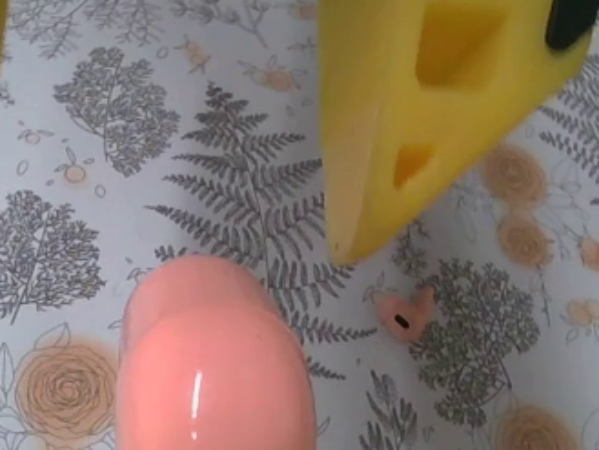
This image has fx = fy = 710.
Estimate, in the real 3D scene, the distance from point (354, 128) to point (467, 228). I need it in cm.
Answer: 27.1 cm
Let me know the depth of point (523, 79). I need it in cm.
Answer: 9.3 cm
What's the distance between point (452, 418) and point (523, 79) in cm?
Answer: 23.3 cm
